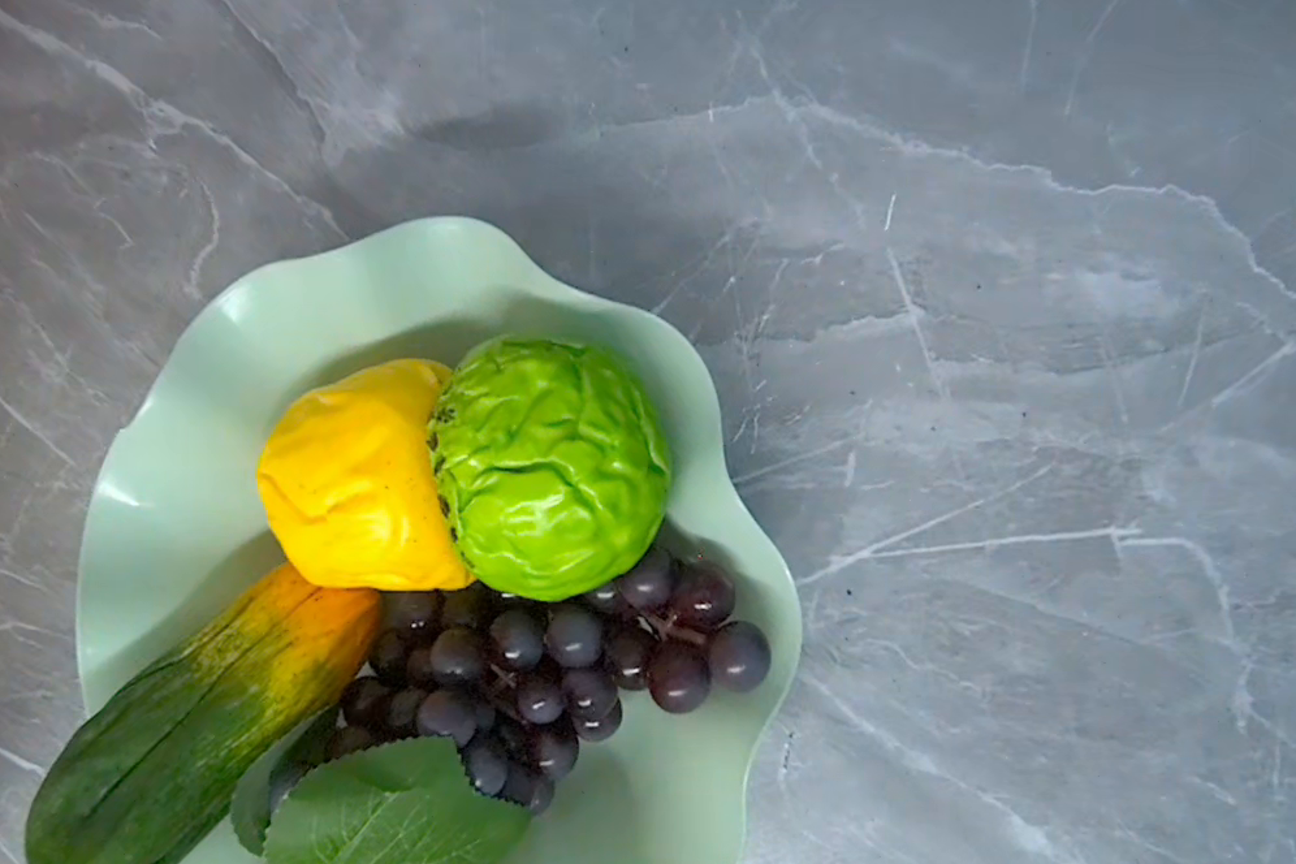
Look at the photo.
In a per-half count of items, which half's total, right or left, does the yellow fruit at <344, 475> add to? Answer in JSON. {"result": "left"}
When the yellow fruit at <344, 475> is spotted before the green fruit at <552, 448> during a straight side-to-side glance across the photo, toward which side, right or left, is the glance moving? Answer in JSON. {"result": "right"}
